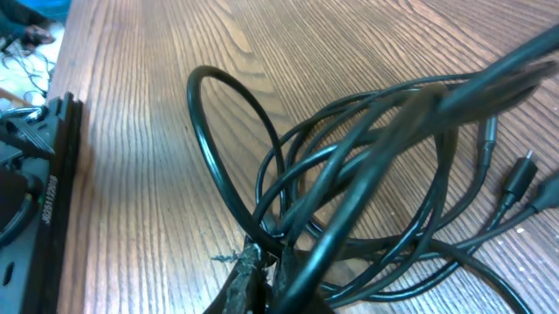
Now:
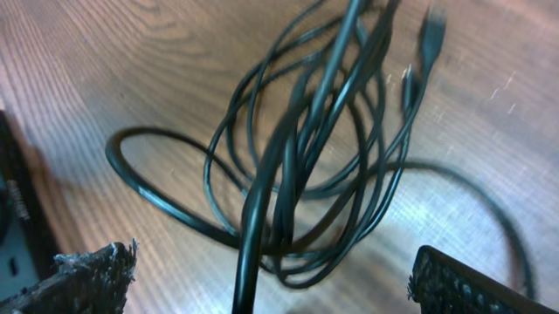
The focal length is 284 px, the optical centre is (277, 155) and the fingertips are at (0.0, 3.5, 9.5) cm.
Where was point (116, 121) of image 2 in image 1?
[170, 152]
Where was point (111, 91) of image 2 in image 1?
[178, 119]
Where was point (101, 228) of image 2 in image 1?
[109, 261]
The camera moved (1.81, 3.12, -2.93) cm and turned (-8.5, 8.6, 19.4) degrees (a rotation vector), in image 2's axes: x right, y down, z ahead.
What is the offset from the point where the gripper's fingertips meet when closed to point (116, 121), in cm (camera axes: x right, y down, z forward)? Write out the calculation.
In image 1: (170, 152)
Lens distortion: small
Corrected for the turn = (170, 152) rotated by (8.5, -8.6, -19.4) degrees = (117, 155)
Disparity in y = 155 - 121 = 34 px
Pixels from centre = 155 - 155 = 0 px
Depth = (focal length · move down - pixels from centre · move ahead) / disparity = (284 · 3.12 - 0 · (-2.93)) / 34 = (886.08 - 0) / 34 = 886.08 / 34 = 26.1 cm
Right of the camera = (x - centre x) · depth / focal length = (116 - 277) · 26.1 / 284 = -14.8 cm
Down from the camera = (y - centre y) · depth / focal length = (121 - 155) · 26.1 / 284 = -3.1 cm
From the fingertips = (right, down, depth) - fingertips = (-14.8, -3.1, 26.1) - (0.0, 3.5, 9.5) = (-14.8, -6.6, 16.6) cm
Between the fingers? no
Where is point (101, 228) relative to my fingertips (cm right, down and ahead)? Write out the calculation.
In image 1: (109, 261)
Lens distortion: small
Corrected for the turn = (109, 261) rotated by (8.5, -8.6, -19.4) degrees = (100, 281)
Disparity in y = 281 - 228 = 53 px
Pixels from centre = 281 - 155 = 126 px
Depth = (focal length · move down - pixels from centre · move ahead) / disparity = (284 · 3.12 - 126 · (-2.93)) / 53 = (886.08 - (-369.18)) / 53 = 1255.26 / 53 = 23.7 cm
Right of the camera ≈ -14.8 cm
Down from the camera ≈ 6.2 cm
From the fingertips = (right, down, depth) - fingertips = (-14.8, 6.2, 23.7) - (0.0, 3.5, 9.5) = (-14.8, 2.7, 14.2) cm
Between the fingers? no
